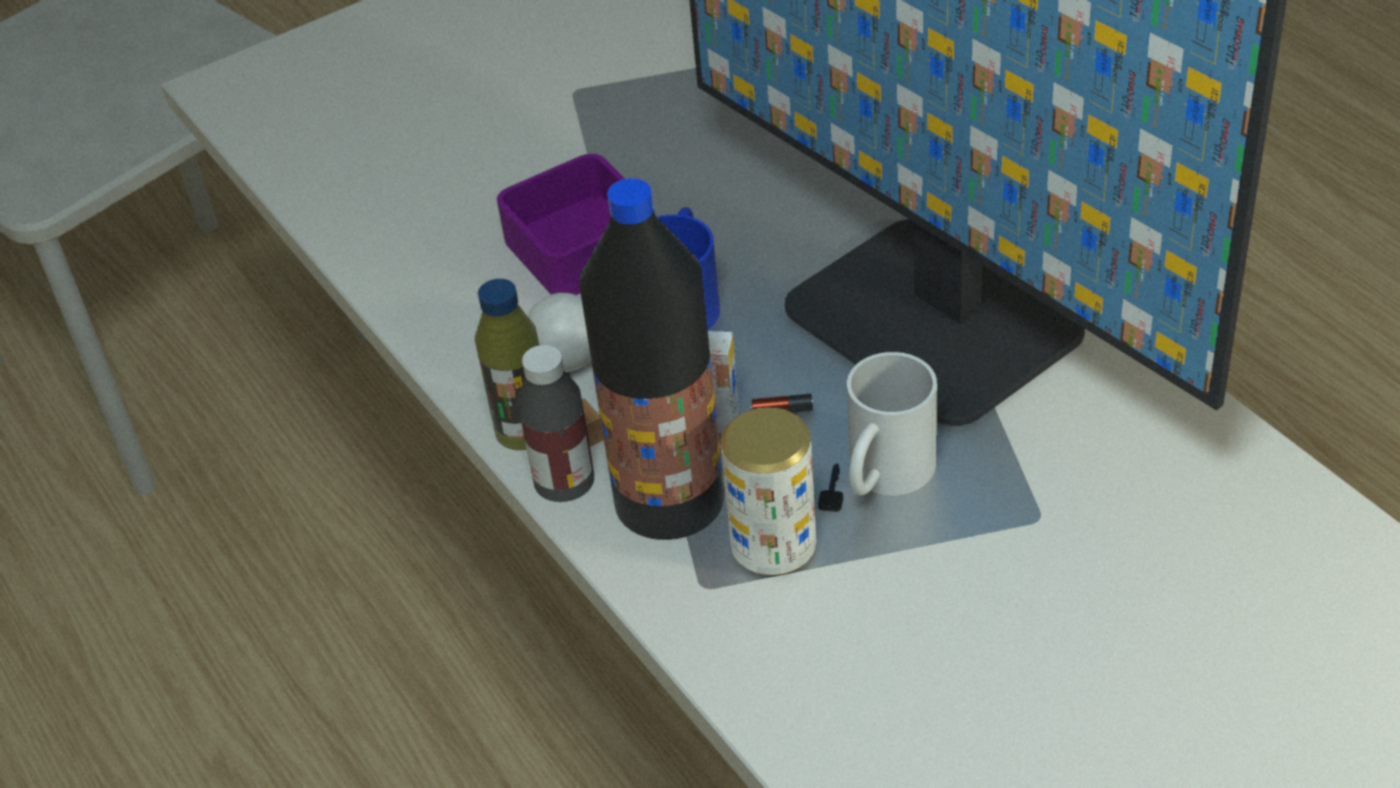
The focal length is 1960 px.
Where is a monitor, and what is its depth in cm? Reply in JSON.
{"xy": [1018, 173], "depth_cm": 147.4}
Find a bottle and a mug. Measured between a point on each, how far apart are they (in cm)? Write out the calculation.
Bottle: at (503, 356), depth: about 153.2 cm
Mug: at (891, 437), depth: about 149.5 cm
Gap in the image plane: about 30.6 cm
Depth gap = 153.2 - 149.5 = 3.7 cm
Total distance = sqrt(gap in the image plane^2 + depth gap^2) = sqrt(30.6^2 + 3.7^2) = 30.8 cm
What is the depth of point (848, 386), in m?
1.502
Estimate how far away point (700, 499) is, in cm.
150.6
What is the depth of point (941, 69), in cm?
148.2
